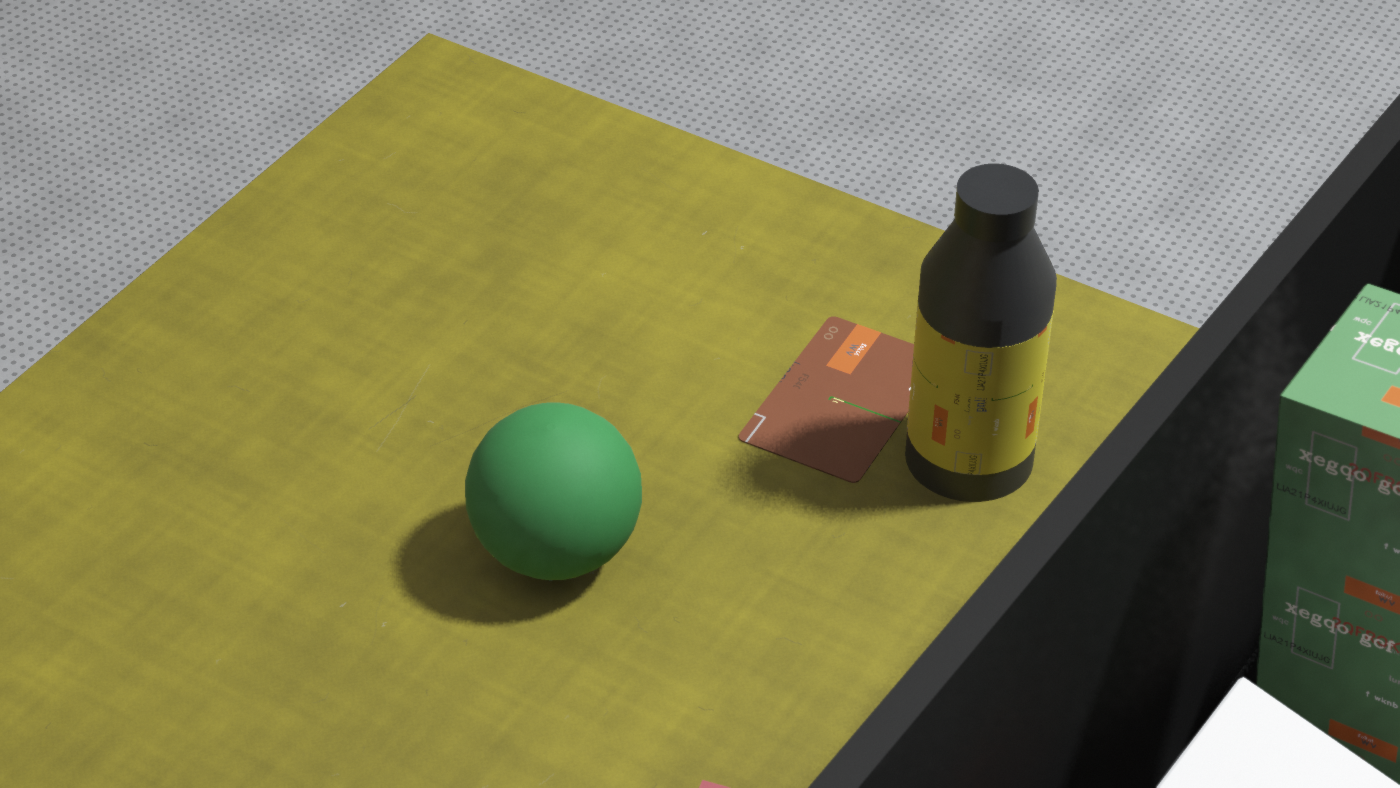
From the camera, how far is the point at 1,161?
2500 millimetres

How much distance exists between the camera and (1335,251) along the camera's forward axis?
2.879 ft

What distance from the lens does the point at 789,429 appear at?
43.47 inches

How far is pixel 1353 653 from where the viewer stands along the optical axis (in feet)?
2.782

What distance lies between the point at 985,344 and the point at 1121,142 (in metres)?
1.558

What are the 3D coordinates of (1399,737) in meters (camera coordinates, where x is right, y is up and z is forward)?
(0.219, -0.108, 0.858)

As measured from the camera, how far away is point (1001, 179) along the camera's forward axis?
1006 mm

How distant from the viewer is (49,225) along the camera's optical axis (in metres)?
2.433

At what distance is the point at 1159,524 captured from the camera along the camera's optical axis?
83.1cm

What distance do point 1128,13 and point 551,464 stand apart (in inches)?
70.86

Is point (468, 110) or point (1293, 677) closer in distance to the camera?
point (1293, 677)

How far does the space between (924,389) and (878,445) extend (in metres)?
0.053

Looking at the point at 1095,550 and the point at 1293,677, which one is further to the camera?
the point at 1293,677

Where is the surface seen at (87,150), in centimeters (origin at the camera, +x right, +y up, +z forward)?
(-56.2, 22.3, 251.3)

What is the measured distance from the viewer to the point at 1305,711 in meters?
0.877

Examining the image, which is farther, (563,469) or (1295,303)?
(563,469)

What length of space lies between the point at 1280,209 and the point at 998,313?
1.519 meters
